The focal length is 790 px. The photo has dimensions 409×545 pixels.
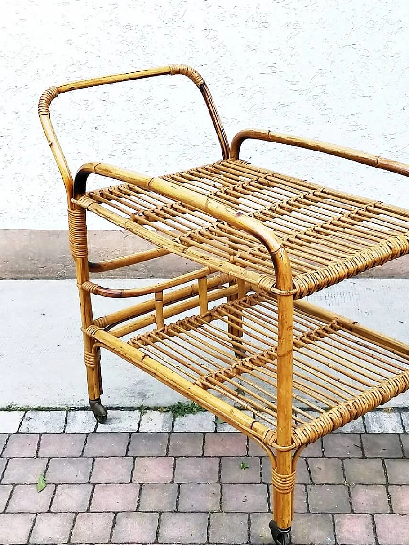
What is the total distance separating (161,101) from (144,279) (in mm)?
842

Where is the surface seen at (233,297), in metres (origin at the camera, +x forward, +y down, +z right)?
(3.07, 0.10, 0.11)

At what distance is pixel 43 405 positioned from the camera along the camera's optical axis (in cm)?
282

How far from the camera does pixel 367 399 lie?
216 centimetres

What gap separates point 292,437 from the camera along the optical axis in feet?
6.65

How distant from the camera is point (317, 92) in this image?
3.38 m

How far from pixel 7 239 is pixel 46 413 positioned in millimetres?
1201

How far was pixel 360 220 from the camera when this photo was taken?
226 centimetres

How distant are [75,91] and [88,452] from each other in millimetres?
1645

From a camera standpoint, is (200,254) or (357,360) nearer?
(200,254)

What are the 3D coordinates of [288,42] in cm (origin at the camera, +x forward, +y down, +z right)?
(331, -98, 36)

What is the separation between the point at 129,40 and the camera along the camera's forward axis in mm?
3358

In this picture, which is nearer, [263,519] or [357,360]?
[263,519]

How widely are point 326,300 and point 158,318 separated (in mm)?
1100

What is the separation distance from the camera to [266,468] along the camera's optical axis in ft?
8.08

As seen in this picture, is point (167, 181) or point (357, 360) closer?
point (167, 181)

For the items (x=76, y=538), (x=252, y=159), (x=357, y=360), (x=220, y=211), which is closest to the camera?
(x=220, y=211)

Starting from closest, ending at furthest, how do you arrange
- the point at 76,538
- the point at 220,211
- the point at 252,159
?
the point at 220,211 → the point at 76,538 → the point at 252,159

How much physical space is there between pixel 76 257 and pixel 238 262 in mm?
689

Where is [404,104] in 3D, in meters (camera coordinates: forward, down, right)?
(3.36, -0.73, 0.87)

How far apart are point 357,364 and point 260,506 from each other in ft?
1.65

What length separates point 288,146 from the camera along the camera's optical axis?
3.50 m

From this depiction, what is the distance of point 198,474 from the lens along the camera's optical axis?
8.06 ft
